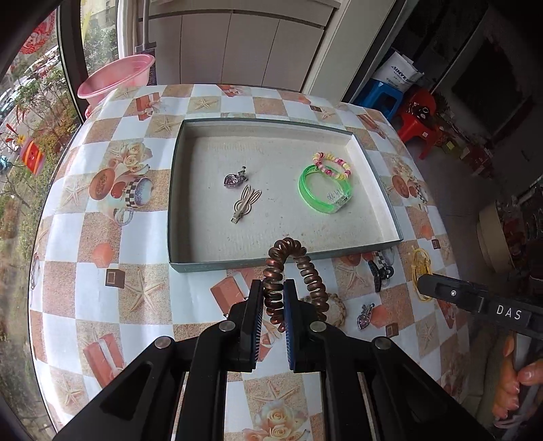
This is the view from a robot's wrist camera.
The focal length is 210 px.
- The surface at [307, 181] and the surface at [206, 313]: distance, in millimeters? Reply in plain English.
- As the crow flies, the surface at [307, 181] to the surface at [206, 313] is 216 millimeters.
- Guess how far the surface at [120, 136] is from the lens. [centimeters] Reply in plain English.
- Measured from the camera, the surface at [120, 136] is 24 centimeters away.
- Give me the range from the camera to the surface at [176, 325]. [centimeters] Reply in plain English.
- The surface at [176, 325] is at a depth of 18 centimeters.
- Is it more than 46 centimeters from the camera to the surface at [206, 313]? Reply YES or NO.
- NO
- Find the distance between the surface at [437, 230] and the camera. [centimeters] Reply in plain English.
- The surface at [437, 230] lies at roughly 33 centimeters from the camera.
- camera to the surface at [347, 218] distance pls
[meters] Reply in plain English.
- The range from the camera to the surface at [347, 218] is 0.28 meters.
